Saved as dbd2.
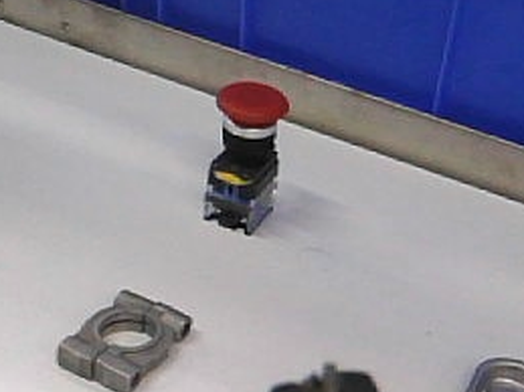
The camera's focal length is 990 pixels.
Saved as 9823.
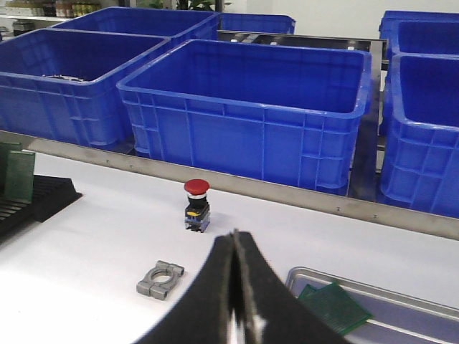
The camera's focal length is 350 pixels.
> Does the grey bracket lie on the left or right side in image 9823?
Left.
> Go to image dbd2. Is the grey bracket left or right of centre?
Left.
